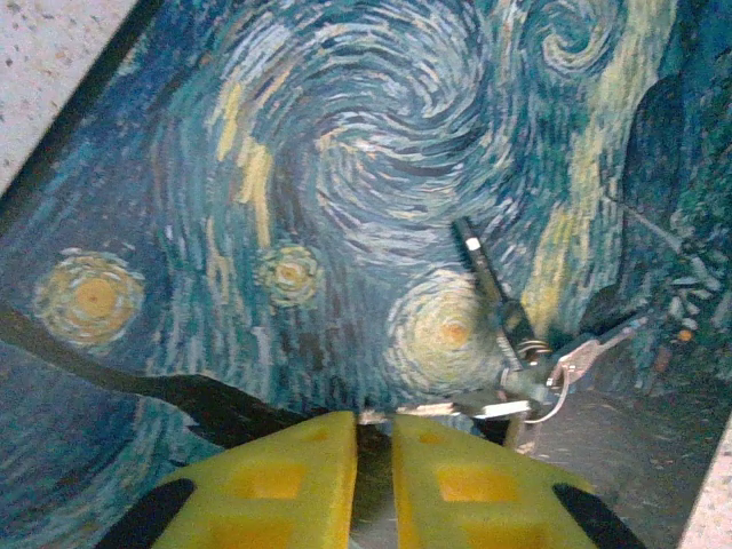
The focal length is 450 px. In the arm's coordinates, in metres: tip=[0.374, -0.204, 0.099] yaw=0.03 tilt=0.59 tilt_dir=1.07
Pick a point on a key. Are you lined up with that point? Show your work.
Key: pixel (480, 407)
Where the gripper would land: (369, 434)
Error right in the image ≈ 0.027 m
Error up in the image ≈ 0.004 m
Image right, in the arm's axes = (cos(yaw), sin(yaw)) = (cos(0.03), sin(0.03)) = (1.000, 0.030)
Image up, in the arm's axes = (-sin(yaw), cos(yaw)) = (-0.030, 1.000)
Move = error right · image right + error up · image up = 0.027 · (1.000, 0.030) + 0.004 · (-0.030, 1.000) = (0.027, 0.005) m
Target = tip + move = (0.374, -0.204) + (0.027, 0.005) = (0.401, -0.199) m
Length of the move = √(0.027² + 0.005²) = 0.027 m
Lined up (within 0.02 m)? 0.027 ≥ 0.02, so no
